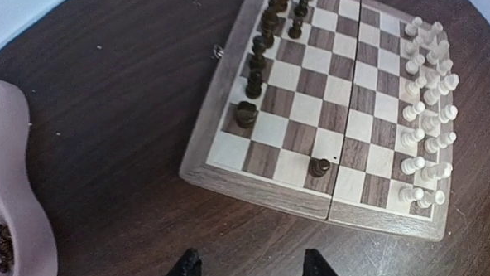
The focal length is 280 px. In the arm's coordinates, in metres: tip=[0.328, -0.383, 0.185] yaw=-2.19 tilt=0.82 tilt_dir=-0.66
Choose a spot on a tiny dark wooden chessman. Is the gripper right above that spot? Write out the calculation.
Tiny dark wooden chessman: pixel (247, 109)
Spot straight below the gripper: (244, 240)
Gap right in the picture: about 0.000 m
Gap up in the picture: about 0.110 m
Picture right, in the arm's axes = (cos(yaw), sin(yaw)) = (cos(-2.19), sin(-2.19)) = (-0.580, -0.814)
Picture up, in the arm's axes = (-sin(yaw), cos(yaw)) = (0.814, -0.580)
Move = gap right * picture right + gap up * picture up = 0.000 * (-0.580, -0.814) + 0.110 * (0.814, -0.580) = (0.090, -0.064) m
Target = tip + move = (0.328, -0.383) + (0.090, -0.064) = (0.418, -0.447) m
Length of the move = sqrt(0.090^2 + (-0.064)^2) = 0.110 m
Lined up (within 0.02 m)? 0.110 >= 0.02, so no
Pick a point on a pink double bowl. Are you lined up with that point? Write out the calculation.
Pink double bowl: pixel (7, 101)
Spot straight below the gripper: (244, 240)
Gap right in the picture: about -0.295 m
Gap up in the picture: about 0.126 m
Picture right, in the arm's axes = (cos(yaw), sin(yaw)) = (cos(-2.19), sin(-2.19)) = (-0.580, -0.814)
Picture up, in the arm's axes = (-sin(yaw), cos(yaw)) = (0.814, -0.580)
Move = gap right * picture right + gap up * picture up = -0.295 * (-0.580, -0.814) + 0.126 * (0.814, -0.580) = (0.274, 0.167) m
Target = tip + move = (0.328, -0.383) + (0.274, 0.167) = (0.602, -0.216) m
Length of the move = sqrt(0.274^2 + 0.167^2) = 0.321 m
Lined up (within 0.02 m)? 0.321 >= 0.02, so no
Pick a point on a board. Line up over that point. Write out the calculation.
Board: pixel (333, 99)
Spot straight below the gripper: (244, 240)
Gap right in the picture: about 0.090 m
Gap up in the picture: about 0.139 m
Picture right, in the arm's axes = (cos(yaw), sin(yaw)) = (cos(-2.19), sin(-2.19)) = (-0.580, -0.814)
Picture up, in the arm's axes = (-sin(yaw), cos(yaw)) = (0.814, -0.580)
Move = gap right * picture right + gap up * picture up = 0.090 * (-0.580, -0.814) + 0.139 * (0.814, -0.580) = (0.061, -0.154) m
Target = tip + move = (0.328, -0.383) + (0.061, -0.154) = (0.389, -0.537) m
Length of the move = sqrt(0.061^2 + (-0.154)^2) = 0.166 m
Lined up before the move (within 0.02 m)? 0.166 >= 0.02, so no
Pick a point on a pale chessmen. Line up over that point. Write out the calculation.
Pale chessmen: pixel (410, 111)
Spot straight below the gripper: (244, 240)
Gap right in the picture: about 0.178 m
Gap up in the picture: about 0.124 m
Picture right, in the arm's axes = (cos(yaw), sin(yaw)) = (cos(-2.19), sin(-2.19)) = (-0.580, -0.814)
Picture up, in the arm's axes = (-sin(yaw), cos(yaw)) = (0.814, -0.580)
Move = gap right * picture right + gap up * picture up = 0.178 * (-0.580, -0.814) + 0.124 * (0.814, -0.580) = (-0.002, -0.217) m
Target = tip + move = (0.328, -0.383) + (-0.002, -0.217) = (0.326, -0.600) m
Length of the move = sqrt((-0.002)^2 + (-0.217)^2) = 0.217 m
Lined up before the move (within 0.02 m)? 0.217 >= 0.02, so no
